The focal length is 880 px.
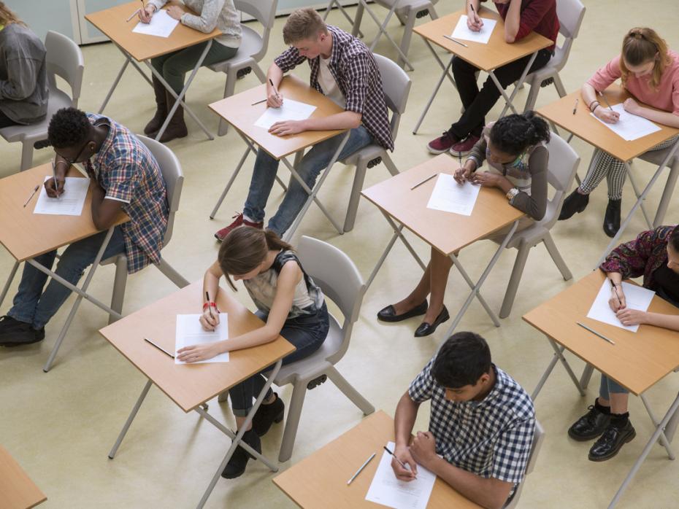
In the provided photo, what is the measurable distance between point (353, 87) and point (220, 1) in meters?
1.20

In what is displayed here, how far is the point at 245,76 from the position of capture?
6.37m

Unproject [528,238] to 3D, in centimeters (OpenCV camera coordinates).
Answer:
(93, -8, 434)

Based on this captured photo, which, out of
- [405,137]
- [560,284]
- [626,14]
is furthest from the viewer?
[626,14]

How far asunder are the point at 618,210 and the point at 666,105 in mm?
722

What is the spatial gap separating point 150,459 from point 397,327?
1.41 metres

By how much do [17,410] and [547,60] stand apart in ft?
12.0

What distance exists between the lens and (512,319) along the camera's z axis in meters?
4.58

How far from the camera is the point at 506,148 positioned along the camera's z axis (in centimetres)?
395

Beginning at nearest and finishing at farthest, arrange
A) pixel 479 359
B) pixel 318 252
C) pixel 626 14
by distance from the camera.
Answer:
pixel 479 359 < pixel 318 252 < pixel 626 14

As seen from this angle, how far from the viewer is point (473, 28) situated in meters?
5.31

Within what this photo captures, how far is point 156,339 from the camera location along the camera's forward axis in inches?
133

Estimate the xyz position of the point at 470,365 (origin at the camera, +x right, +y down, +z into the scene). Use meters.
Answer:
(0.40, 0.34, 2.68)

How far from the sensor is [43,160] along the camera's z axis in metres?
5.54

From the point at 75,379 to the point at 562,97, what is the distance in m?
3.22

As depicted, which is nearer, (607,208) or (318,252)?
(318,252)

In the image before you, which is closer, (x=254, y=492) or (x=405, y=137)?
(x=254, y=492)

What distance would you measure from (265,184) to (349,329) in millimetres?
1430

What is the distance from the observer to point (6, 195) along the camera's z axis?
4113mm

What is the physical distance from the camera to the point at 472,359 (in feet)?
8.81

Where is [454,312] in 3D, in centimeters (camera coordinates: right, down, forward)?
(60, 30, 461)

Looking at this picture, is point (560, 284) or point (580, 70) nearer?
point (560, 284)

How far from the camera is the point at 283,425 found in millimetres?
4016
